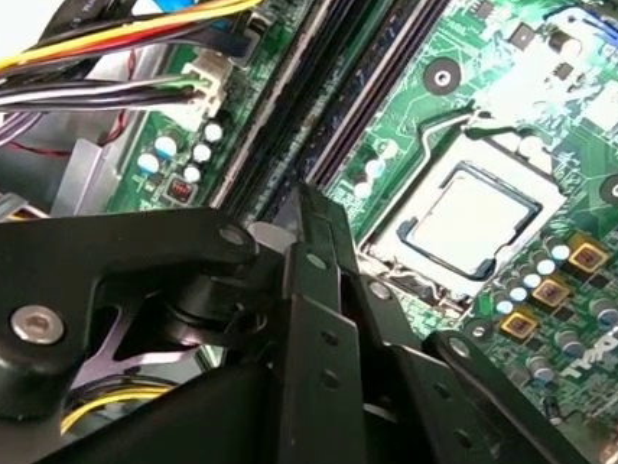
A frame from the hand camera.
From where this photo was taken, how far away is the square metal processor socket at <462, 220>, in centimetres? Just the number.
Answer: 20.5
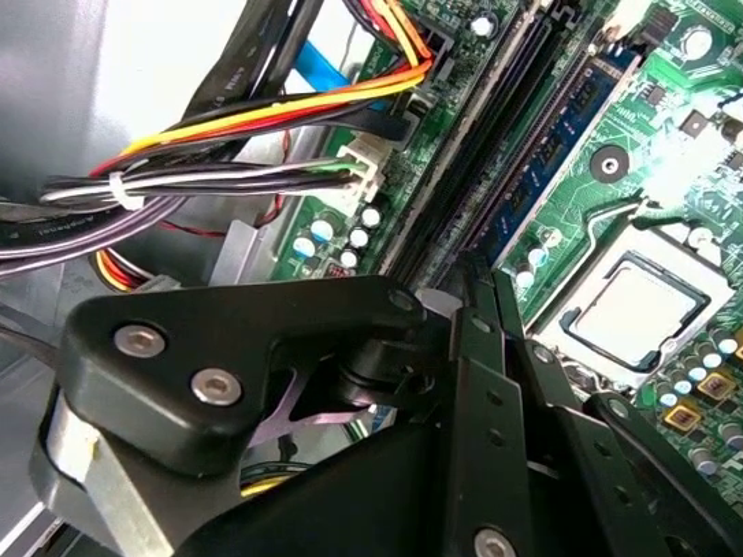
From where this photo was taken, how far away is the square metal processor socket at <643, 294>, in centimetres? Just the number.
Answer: 18.5
